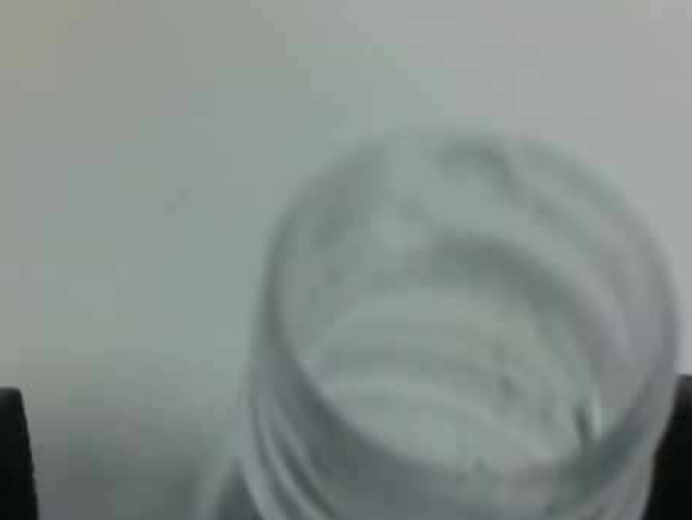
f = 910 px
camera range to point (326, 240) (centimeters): 28.0
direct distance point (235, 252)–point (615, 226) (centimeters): 11.7
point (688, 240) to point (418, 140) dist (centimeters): 9.0
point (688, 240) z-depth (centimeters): 28.3
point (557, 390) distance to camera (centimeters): 25.0
